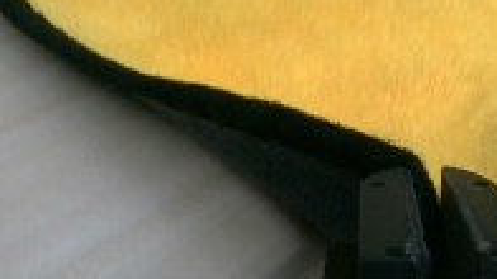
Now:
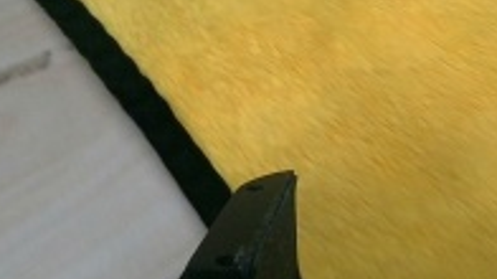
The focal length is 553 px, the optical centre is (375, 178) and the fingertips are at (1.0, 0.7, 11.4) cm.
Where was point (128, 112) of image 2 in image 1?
out of view
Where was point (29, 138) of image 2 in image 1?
out of view
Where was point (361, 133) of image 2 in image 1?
[181, 44]
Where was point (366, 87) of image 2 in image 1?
[188, 12]
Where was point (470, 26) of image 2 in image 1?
out of view
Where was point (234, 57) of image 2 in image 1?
out of view
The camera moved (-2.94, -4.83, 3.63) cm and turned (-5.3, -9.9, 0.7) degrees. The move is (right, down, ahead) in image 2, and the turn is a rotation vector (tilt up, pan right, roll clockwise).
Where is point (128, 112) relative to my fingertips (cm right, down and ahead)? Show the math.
Match in image 1: out of view, so can't triangulate
Depth by eye ≈ 14.8 cm
Right of the camera = (x - centre x) * depth / focal length = (128 - 375) * 14.8 / 553 = -6.6 cm
Down from the camera = (y - centre y) * depth / focal length = (112 - 178) * 14.8 / 553 = -1.8 cm
From the fingertips = (right, down, depth) - fingertips = (-6.6, -1.8, 14.8) - (1.0, 0.7, 11.4) = (-7.6, -2.5, 3.4) cm
Would closing now pinch that exact spot? no
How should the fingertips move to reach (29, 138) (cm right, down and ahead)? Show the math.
Match in image 1: out of view, so can't triangulate
Depth by eye ≈ 14.3 cm
Right of the camera ≈ -9.1 cm
Down from the camera ≈ -1.0 cm
From the fingertips = (right, down, depth) - fingertips = (-9.1, -1.0, 14.3) - (1.0, 0.7, 11.4) = (-10.1, -1.7, 2.9) cm
Would closing now pinch that exact spot? no
